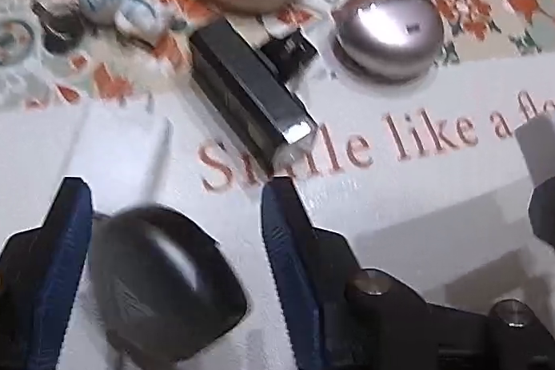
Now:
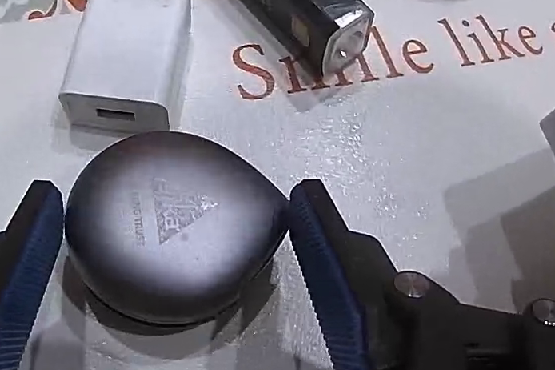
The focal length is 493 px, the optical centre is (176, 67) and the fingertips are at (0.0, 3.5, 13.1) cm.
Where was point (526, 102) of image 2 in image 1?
[456, 192]
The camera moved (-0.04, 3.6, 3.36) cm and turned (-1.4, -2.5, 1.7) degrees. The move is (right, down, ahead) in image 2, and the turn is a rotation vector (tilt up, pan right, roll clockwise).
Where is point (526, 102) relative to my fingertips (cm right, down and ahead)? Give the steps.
Same point in image 1: (456, 192)
Lens distortion: too large to triangulate
Estimated depth ≈ 16.4 cm
Right of the camera ≈ 14.4 cm
Down from the camera ≈ 1.4 cm
Offset = (right, down, depth) - fingertips = (14.4, 1.4, 16.4) - (0.0, 3.5, 13.1) = (14.4, -2.1, 3.3) cm
Would the fingertips close on that exact spot? no
